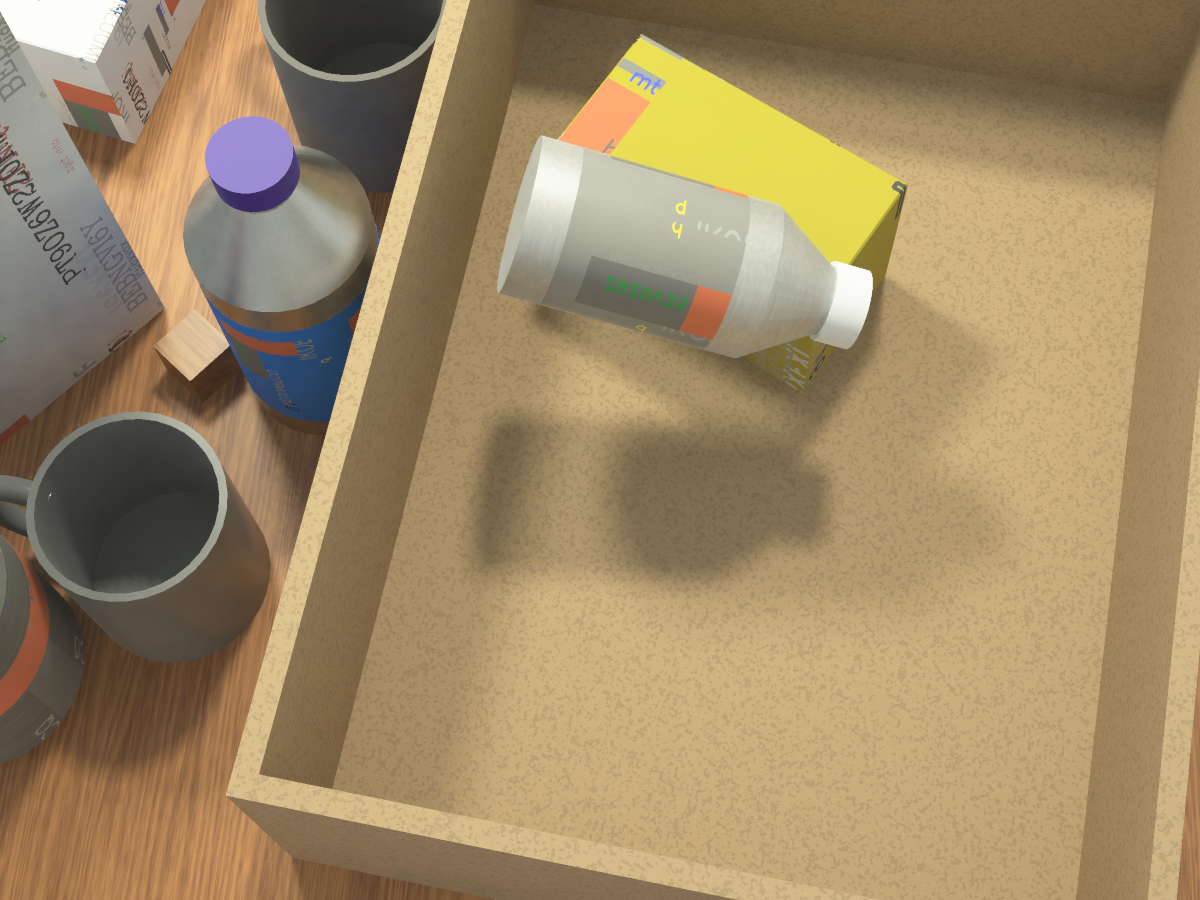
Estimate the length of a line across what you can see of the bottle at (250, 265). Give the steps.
Real span ≈ 6.6 cm
Edges: (184, 247), (363, 297)
Apparent span = sqrt((363 - 184)^2 + (297 - 247)^2) = 186 px
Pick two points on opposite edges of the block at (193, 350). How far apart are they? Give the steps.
Real span ≈ 3.0 cm
Edges: (173, 328), (223, 383)
Apparent span = sqrt((223 - 173)^2 + (383 - 328)^2) = 74 px
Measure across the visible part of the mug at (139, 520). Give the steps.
Real span ≈ 10.6 cm
Edges: (62, 441), (245, 628)
Apparent span = sqrt((245 - 62)^2 + (628 - 441)^2) = 262 px
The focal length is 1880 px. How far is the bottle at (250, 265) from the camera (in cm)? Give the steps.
Depth = focal length * real span / apparent span = 1880 * 6.6 / 186 = 66.7 cm
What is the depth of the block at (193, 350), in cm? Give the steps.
Depth = focal length * real span / apparent span = 1880 * 3.0 / 74 = 76.2 cm
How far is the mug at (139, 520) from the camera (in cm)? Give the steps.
Depth = focal length * real span / apparent span = 1880 * 10.6 / 262 = 76.1 cm
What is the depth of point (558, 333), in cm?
79.1
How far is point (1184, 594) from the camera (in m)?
0.620
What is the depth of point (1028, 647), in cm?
73.5
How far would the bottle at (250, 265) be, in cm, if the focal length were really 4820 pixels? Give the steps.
Depth = focal length * real span / apparent span = 4820 * 6.6 / 186 = 171.0 cm
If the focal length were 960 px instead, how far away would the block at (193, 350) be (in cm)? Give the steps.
Depth = focal length * real span / apparent span = 960 * 3.0 / 74 = 38.9 cm
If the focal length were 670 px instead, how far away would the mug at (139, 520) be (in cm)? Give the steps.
Depth = focal length * real span / apparent span = 670 * 10.6 / 262 = 27.1 cm
